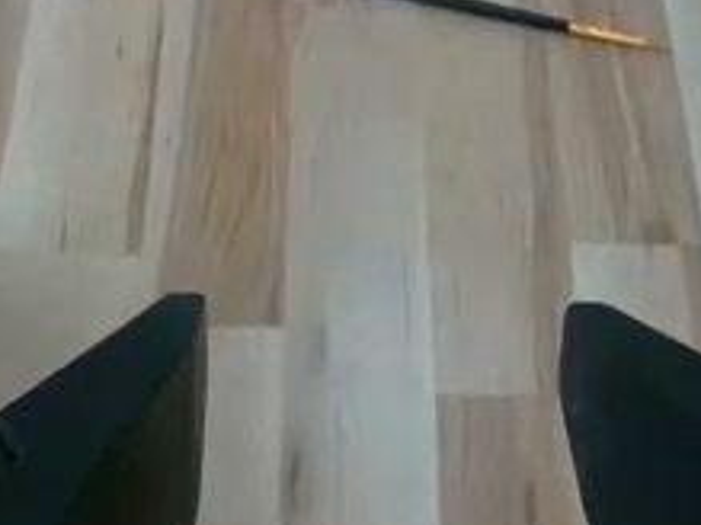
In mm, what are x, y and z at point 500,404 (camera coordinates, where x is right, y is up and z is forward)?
(43, -40, 304)

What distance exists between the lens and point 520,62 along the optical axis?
353 millimetres

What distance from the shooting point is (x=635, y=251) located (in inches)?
12.91

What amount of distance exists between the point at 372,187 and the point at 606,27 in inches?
4.18

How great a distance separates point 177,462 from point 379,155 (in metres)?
0.253

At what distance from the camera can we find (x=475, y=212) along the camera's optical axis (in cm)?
32.9

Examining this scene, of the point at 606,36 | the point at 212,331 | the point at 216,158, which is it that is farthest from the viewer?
the point at 606,36

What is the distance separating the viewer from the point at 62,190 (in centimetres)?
32.0

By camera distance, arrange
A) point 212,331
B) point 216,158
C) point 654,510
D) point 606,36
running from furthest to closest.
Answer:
point 606,36
point 216,158
point 212,331
point 654,510

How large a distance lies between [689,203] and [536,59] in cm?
7.0

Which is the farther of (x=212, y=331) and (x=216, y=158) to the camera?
(x=216, y=158)

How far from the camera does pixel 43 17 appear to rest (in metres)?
0.345

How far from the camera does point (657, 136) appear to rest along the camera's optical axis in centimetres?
34.6

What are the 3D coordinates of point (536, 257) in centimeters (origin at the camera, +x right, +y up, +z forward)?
(5.7, 0.2, 32.4)

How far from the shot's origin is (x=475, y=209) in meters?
0.329

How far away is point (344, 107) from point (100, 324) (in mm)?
106

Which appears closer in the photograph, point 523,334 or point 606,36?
point 523,334

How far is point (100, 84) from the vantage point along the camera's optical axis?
1.104ft

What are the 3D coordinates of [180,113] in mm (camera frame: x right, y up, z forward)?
(-56, 49, 335)

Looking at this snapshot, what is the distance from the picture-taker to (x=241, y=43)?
0.347 m

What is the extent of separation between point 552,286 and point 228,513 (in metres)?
0.118

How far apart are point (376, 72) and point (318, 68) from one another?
0.064ft
